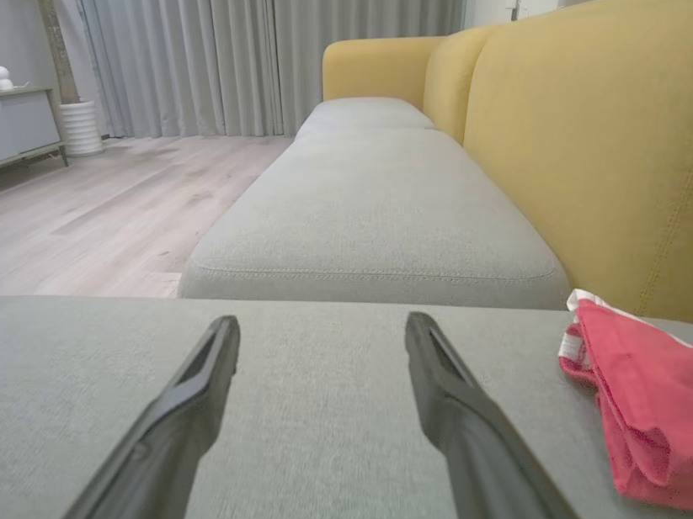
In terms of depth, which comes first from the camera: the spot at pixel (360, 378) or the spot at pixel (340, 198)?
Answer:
Of the spot at pixel (360, 378) and the spot at pixel (340, 198), the camera is closer to the spot at pixel (360, 378).
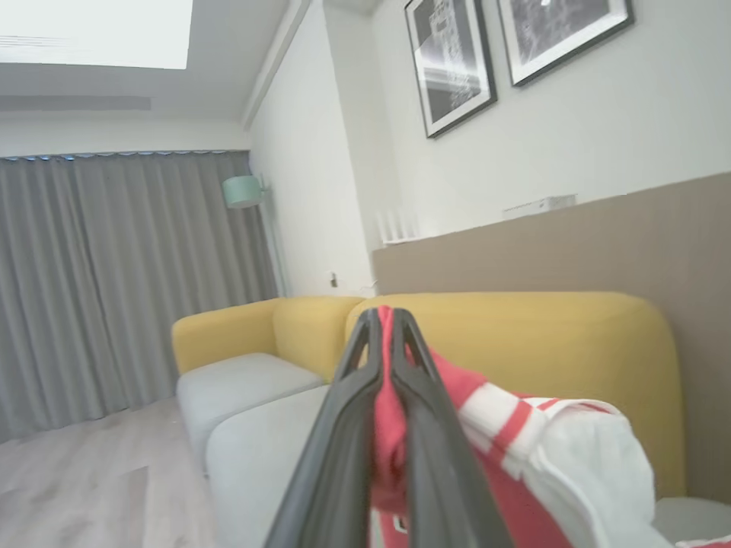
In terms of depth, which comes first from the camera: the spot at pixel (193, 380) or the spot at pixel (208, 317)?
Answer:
Of the spot at pixel (193, 380) and the spot at pixel (208, 317), the camera is closer to the spot at pixel (193, 380).
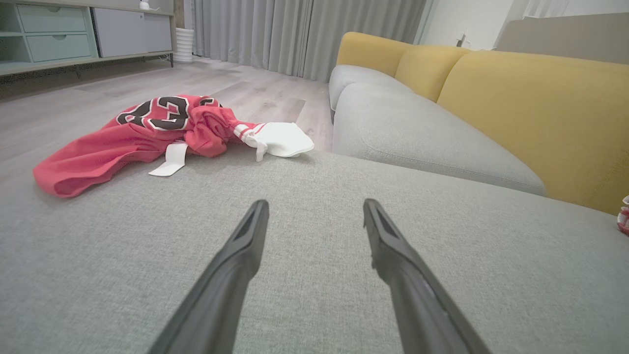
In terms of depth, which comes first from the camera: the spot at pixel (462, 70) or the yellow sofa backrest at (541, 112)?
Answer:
Of the spot at pixel (462, 70) and the yellow sofa backrest at (541, 112), the camera is closer to the yellow sofa backrest at (541, 112).
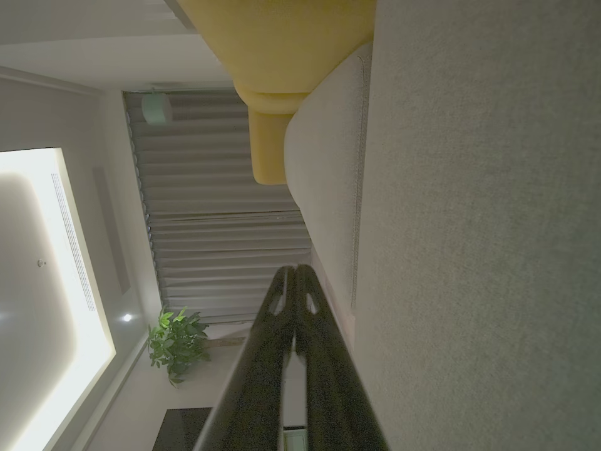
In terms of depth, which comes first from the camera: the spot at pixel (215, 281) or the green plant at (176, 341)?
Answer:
Of the spot at pixel (215, 281) and the green plant at (176, 341), the camera is closer to the green plant at (176, 341).
